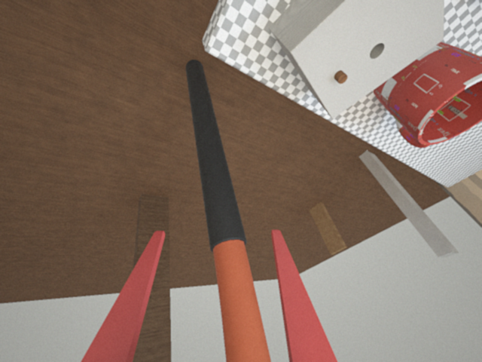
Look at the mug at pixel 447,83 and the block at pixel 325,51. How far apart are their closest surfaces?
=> approx. 2.8 centimeters
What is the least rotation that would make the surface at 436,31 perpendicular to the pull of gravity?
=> approx. 0 degrees
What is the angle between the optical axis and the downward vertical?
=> approx. 53 degrees
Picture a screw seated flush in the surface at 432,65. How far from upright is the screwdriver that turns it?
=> approx. 88 degrees
